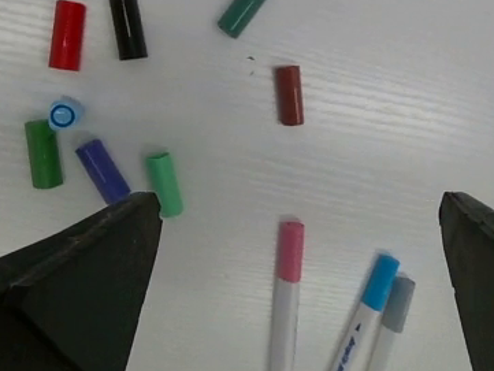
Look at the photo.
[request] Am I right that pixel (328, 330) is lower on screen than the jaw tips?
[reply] Yes.
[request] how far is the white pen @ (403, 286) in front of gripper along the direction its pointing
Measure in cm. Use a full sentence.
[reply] The approach-axis offset between the TCP and the white pen @ (403, 286) is 5.1 cm.
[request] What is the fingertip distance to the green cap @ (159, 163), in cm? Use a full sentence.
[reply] The straight-line distance between the gripper tips and the green cap @ (159, 163) is 12.7 cm.
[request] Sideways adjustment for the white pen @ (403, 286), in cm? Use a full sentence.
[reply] Lining my fingers up with the white pen @ (403, 286) takes a sideways move of 5.5 cm right.
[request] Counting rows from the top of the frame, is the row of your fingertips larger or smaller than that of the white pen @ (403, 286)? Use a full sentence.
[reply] The row number is smaller for the fingertips.
